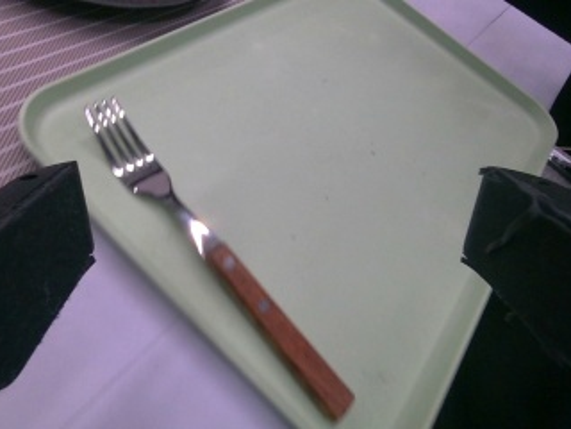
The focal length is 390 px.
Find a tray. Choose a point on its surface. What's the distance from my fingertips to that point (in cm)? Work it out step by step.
Where the fingertips would meet: at (268, 197), depth ≈ 10.8 cm
Tray: at (323, 120), depth ≈ 28.4 cm
Ahead = object depth − fingertip depth = 28.4 − 10.8 = 17.6 cm
Right of the fingertips ≈ 4.8 cm
Down from the fingertips ≈ -6.4 cm
Distance = √(ahead² + right² + down²) = √(17.6² + 4.8² + (-6.4)²) = 19.3 cm
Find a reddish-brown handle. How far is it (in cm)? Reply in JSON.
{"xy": [331, 394], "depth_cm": 18.3}
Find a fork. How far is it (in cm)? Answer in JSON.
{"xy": [140, 172], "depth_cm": 21.6}
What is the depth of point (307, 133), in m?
0.273
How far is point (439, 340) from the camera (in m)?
0.219
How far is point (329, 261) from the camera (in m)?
0.225
